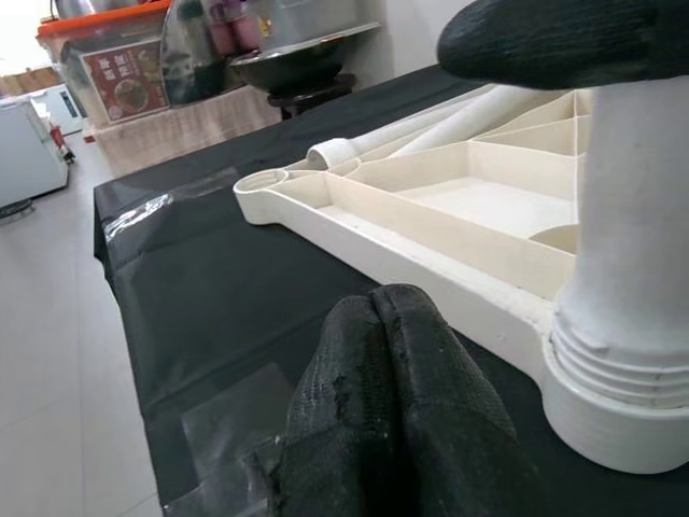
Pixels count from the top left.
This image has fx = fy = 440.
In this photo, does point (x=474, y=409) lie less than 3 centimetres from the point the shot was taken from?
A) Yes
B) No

B) No

